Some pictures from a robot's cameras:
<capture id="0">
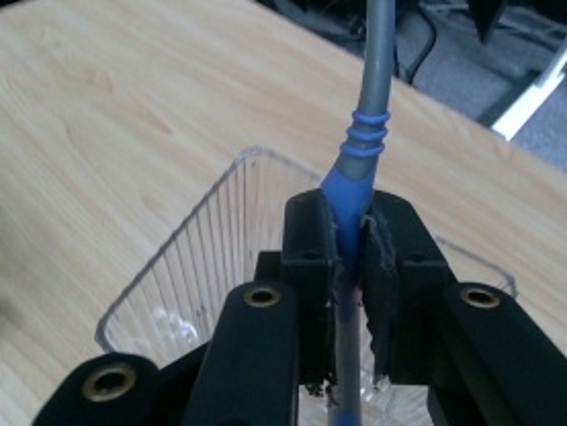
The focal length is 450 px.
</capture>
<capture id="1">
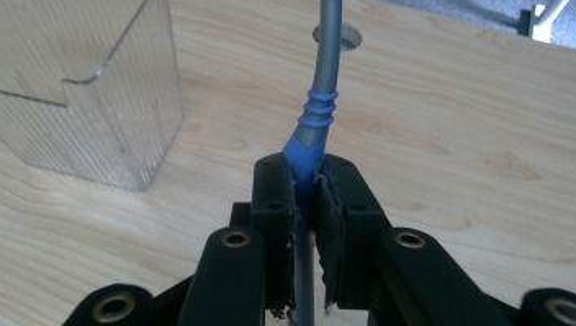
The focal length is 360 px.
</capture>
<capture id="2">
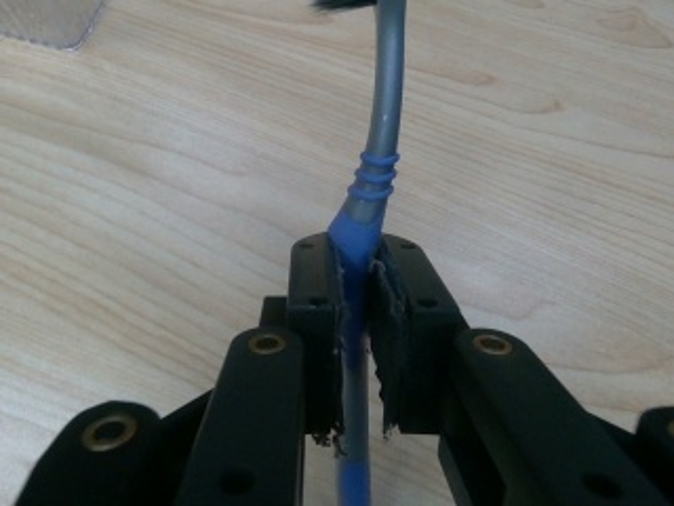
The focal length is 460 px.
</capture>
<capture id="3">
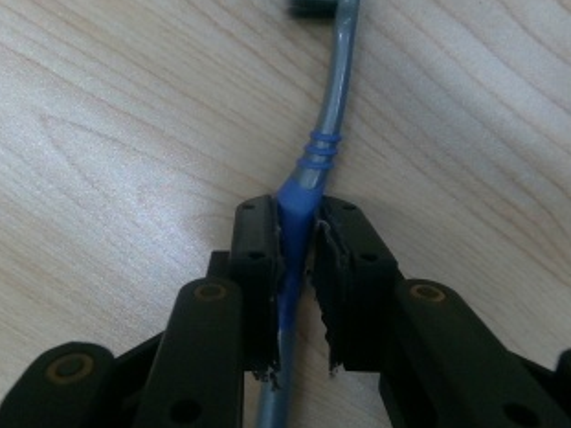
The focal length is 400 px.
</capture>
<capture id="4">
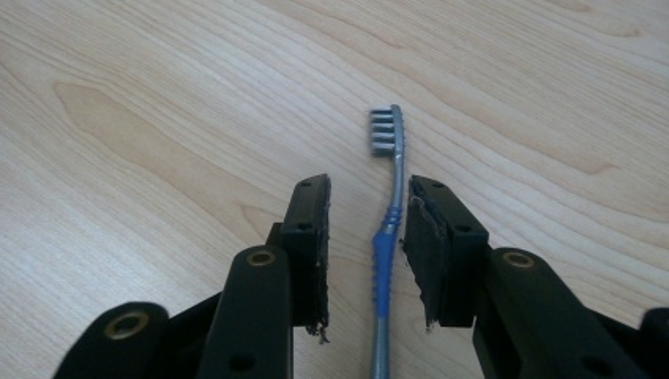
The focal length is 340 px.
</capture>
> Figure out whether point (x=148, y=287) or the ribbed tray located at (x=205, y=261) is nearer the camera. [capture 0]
point (x=148, y=287)
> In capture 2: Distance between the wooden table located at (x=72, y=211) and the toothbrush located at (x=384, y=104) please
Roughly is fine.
144 millimetres
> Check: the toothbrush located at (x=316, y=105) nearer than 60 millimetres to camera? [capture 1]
nope
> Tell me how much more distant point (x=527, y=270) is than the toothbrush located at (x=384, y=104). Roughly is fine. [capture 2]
103 millimetres
